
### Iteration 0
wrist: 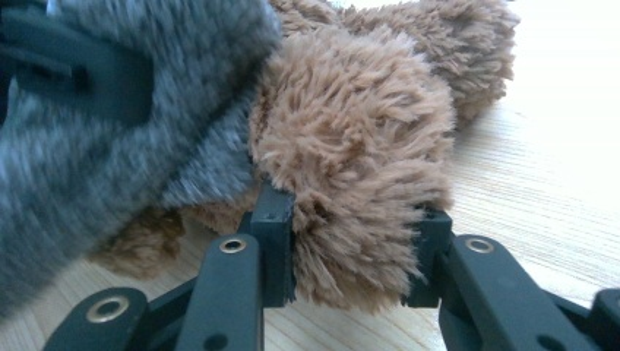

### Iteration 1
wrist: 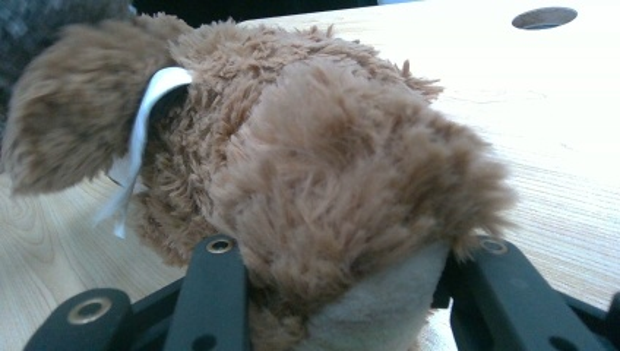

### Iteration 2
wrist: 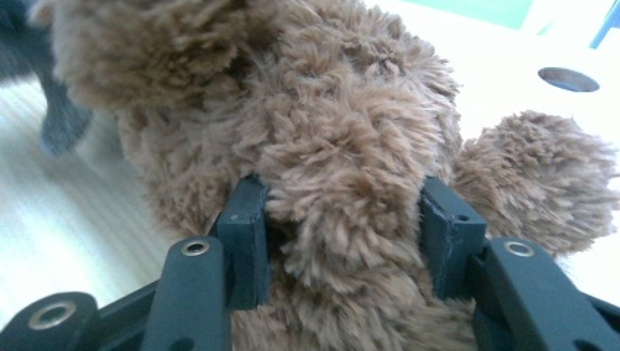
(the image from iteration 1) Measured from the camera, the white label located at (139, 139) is 11.9 cm away.
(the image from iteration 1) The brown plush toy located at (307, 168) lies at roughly 7.3 cm from the camera.
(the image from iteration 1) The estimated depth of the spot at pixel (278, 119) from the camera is 8.0 cm.
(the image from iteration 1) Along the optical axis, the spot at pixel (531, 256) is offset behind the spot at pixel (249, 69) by 4.8 cm.
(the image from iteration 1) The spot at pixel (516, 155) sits 19.1 cm from the camera.
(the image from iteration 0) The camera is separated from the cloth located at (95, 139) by 9.7 cm.
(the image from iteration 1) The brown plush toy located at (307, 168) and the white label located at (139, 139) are 7.9 cm apart.
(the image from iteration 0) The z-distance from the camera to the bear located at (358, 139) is 7.7 cm.
